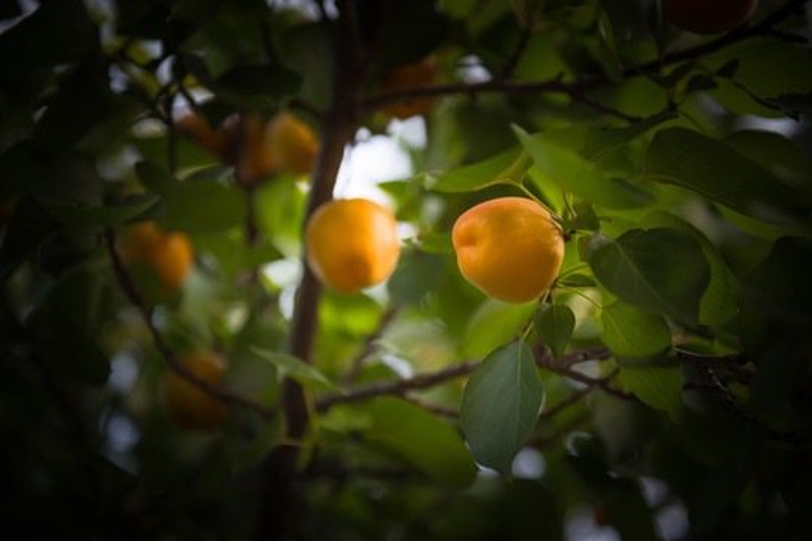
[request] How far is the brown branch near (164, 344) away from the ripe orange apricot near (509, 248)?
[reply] ~24.2 cm
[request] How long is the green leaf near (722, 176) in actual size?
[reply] ~6.8 cm
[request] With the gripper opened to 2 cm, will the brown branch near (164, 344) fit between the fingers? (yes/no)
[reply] yes
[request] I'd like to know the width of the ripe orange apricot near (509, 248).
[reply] ~4.5 cm
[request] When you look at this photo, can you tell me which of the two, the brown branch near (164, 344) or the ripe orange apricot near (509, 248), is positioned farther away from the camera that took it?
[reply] the brown branch
